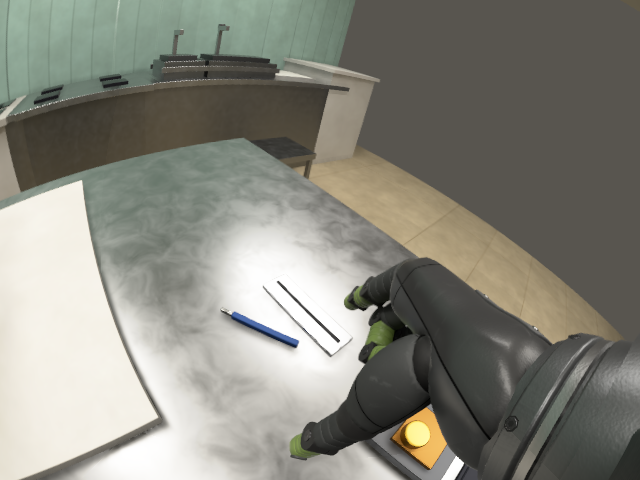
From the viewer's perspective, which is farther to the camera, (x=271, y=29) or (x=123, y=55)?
(x=271, y=29)

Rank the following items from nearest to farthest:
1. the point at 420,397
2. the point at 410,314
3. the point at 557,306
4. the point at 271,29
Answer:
the point at 420,397 → the point at 410,314 → the point at 557,306 → the point at 271,29

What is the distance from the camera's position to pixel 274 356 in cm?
35.5

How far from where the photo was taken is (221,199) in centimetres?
61.6

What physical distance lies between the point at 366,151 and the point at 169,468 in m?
4.22

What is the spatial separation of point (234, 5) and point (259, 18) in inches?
13.49

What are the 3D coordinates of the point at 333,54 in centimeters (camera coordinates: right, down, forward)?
(18.5, -253.9, 324.0)

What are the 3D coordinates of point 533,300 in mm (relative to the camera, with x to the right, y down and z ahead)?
(2038, 577, 2080)

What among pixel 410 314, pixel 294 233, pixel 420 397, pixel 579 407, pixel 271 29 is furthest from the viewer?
pixel 271 29

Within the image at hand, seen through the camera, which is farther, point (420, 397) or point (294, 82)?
point (294, 82)

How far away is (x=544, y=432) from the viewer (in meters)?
0.04

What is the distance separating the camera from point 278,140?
2.22 m

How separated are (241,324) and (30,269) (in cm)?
40.3

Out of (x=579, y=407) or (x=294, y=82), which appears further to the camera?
(x=294, y=82)

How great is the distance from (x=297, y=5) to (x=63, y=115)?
268.5 cm

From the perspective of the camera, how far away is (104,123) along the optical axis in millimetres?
1324

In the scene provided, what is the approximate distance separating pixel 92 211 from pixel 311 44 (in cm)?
343.7

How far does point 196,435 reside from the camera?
0.24 m

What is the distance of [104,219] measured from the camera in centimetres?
46.8

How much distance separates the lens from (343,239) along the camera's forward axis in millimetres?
600

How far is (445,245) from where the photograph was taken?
2432 millimetres

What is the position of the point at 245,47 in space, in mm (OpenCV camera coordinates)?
(-790, -2040, 2401)

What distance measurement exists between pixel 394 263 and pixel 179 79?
193.8 centimetres
